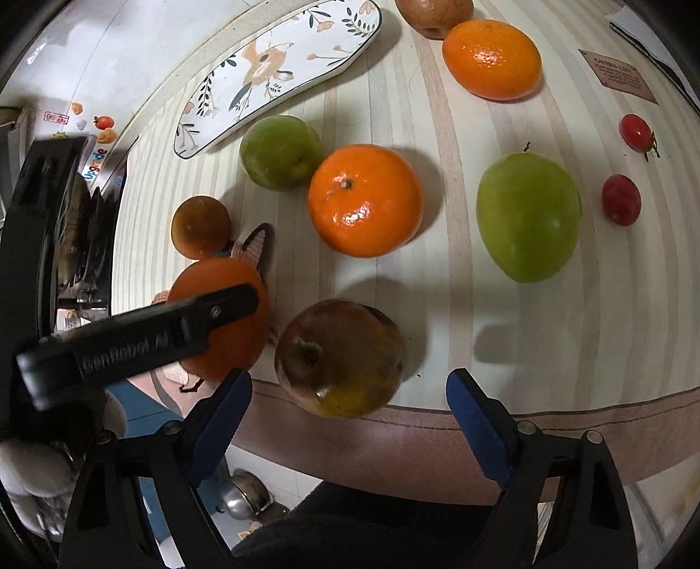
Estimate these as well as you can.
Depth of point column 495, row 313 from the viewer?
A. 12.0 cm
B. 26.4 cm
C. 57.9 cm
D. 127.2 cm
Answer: A. 12.0 cm
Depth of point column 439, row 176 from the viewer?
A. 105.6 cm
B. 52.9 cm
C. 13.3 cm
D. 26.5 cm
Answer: C. 13.3 cm
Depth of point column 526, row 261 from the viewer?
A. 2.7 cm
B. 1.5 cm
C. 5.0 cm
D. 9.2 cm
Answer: D. 9.2 cm
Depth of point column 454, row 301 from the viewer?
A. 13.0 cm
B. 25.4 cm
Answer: A. 13.0 cm
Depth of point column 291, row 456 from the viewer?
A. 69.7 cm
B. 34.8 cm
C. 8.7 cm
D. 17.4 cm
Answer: D. 17.4 cm
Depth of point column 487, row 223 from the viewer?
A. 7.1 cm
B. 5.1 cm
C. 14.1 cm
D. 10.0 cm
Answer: D. 10.0 cm
